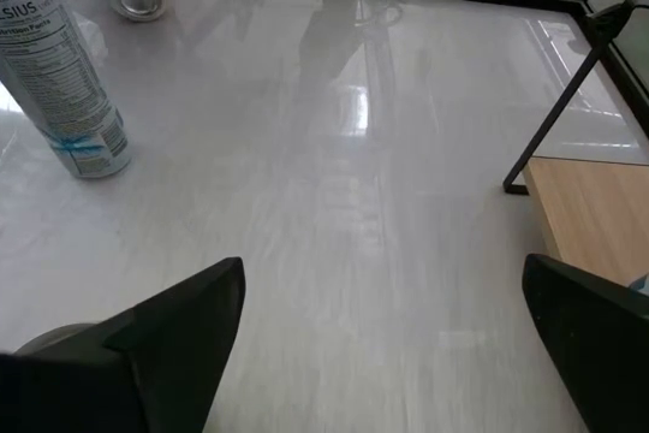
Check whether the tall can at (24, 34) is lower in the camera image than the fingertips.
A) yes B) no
B)
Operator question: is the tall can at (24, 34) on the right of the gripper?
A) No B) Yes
A)
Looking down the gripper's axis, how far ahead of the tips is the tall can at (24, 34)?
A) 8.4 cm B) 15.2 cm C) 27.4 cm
B)
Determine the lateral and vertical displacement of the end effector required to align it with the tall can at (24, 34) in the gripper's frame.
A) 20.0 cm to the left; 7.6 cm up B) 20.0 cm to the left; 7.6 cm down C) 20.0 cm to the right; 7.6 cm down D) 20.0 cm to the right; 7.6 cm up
A)
